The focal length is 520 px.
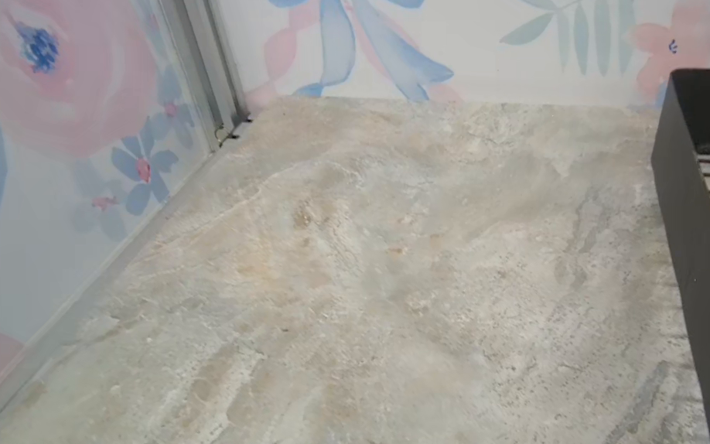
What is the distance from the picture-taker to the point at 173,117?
1.606 feet

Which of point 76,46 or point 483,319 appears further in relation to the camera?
point 76,46

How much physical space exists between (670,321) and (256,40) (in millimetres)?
405

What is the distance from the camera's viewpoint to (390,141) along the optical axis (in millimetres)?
411

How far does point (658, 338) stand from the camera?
0.722 feet

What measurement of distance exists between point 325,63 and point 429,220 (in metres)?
0.22

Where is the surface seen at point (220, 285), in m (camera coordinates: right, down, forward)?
(-0.071, 0.035, 0.306)

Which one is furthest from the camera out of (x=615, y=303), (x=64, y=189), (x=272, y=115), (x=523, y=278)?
(x=272, y=115)

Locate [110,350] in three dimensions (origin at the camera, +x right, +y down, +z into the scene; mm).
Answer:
(-116, 61, 278)

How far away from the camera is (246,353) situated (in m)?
0.26

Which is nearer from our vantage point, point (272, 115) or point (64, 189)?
point (64, 189)

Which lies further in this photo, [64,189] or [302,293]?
[64,189]

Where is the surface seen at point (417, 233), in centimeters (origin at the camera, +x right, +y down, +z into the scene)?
(3.9, 0.8, 31.5)

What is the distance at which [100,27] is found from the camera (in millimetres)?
424

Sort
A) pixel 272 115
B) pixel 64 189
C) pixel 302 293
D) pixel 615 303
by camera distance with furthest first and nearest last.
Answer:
pixel 272 115, pixel 64 189, pixel 302 293, pixel 615 303

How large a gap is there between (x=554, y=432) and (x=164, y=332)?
198mm

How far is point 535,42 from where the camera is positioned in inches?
16.60

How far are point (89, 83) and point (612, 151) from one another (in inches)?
14.43

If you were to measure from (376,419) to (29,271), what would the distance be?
258mm

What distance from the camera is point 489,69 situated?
0.44 meters

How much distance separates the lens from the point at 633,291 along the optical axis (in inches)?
9.73

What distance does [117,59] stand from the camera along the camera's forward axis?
43.5 cm

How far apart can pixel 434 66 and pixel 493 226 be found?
0.637ft
